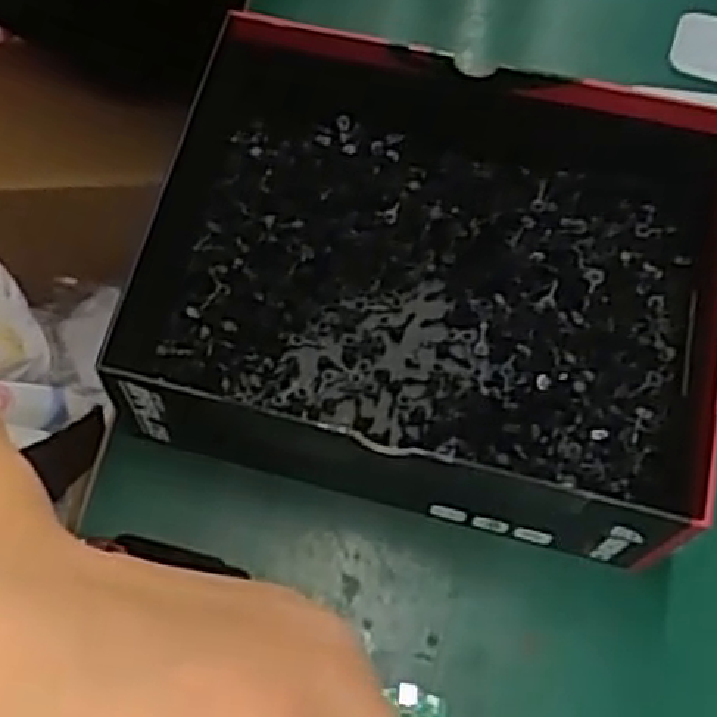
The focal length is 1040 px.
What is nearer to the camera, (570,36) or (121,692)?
(121,692)

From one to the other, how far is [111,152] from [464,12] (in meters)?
0.44

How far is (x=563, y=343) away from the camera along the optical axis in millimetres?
496

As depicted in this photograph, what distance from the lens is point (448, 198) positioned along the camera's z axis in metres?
0.51

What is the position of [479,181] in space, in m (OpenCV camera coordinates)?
(0.060, -0.088, 0.517)

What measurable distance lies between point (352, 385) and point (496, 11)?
9.70 inches

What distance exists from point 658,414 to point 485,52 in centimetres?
23.3

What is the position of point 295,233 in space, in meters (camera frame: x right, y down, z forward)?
(-0.031, -0.061, 0.504)

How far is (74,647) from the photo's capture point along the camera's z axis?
14.5cm

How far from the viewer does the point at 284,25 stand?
0.47 meters

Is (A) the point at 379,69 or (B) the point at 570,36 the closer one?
(A) the point at 379,69

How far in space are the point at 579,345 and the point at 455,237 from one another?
78 millimetres

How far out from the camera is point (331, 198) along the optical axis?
20.05 inches

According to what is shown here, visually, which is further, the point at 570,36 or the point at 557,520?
the point at 570,36

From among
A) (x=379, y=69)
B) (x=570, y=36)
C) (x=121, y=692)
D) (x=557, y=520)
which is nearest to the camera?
(x=121, y=692)

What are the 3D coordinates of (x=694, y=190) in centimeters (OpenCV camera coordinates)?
(15.6, -7.9, 49.3)

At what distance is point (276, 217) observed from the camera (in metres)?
0.50

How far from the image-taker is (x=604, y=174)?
506 mm

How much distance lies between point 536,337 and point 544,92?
11.5cm

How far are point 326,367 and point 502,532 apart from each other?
0.11 metres

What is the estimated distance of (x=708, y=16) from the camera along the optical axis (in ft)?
1.94

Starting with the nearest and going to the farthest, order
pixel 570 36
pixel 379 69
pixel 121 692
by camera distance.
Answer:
pixel 121 692, pixel 379 69, pixel 570 36

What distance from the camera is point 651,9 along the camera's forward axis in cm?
59.1
